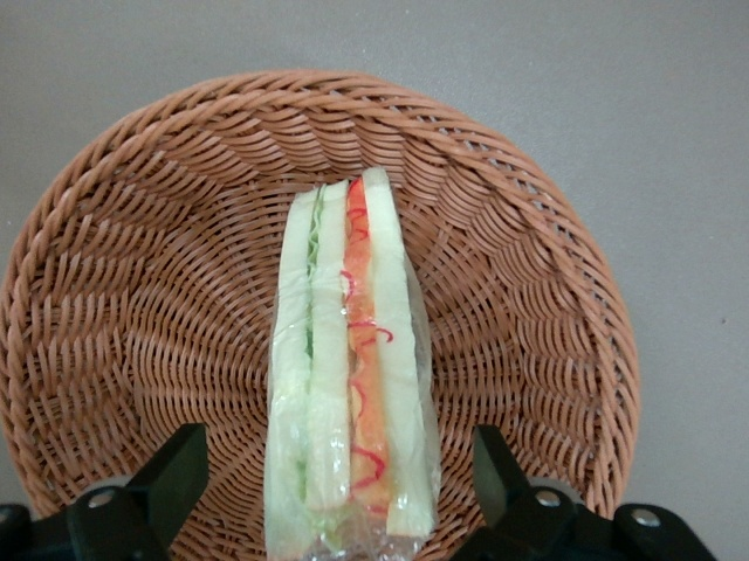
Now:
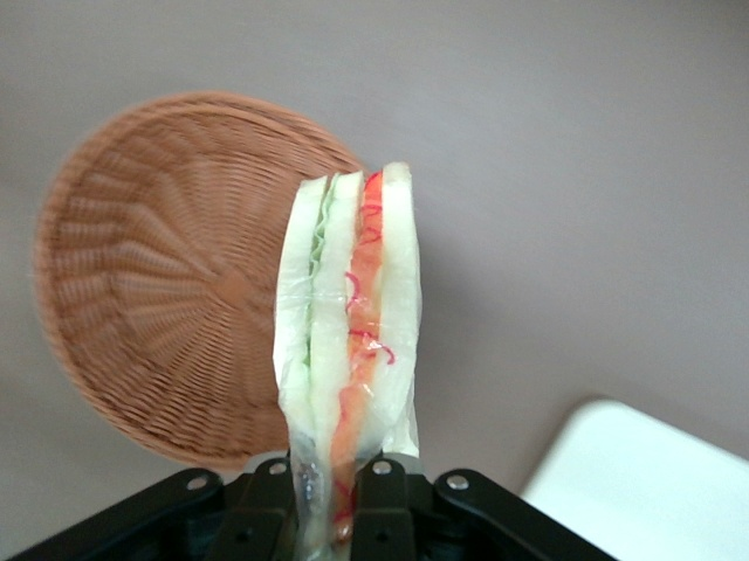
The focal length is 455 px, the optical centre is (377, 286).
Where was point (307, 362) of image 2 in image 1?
moved
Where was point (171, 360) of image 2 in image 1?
hidden
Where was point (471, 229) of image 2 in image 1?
[689, 347]
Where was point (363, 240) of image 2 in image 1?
moved
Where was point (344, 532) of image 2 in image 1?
moved
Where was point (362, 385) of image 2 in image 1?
moved
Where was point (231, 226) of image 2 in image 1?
hidden
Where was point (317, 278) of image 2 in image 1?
moved
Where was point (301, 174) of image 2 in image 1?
[452, 228]
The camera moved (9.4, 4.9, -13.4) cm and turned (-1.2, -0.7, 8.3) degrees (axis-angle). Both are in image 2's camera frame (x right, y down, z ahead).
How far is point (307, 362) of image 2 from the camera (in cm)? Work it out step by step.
In image 1: it moved, so can't triangulate
Estimated depth ≈ 14.4 cm
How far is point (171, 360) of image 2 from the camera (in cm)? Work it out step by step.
In image 1: hidden, so can't triangulate
Estimated depth ≈ 39.9 cm
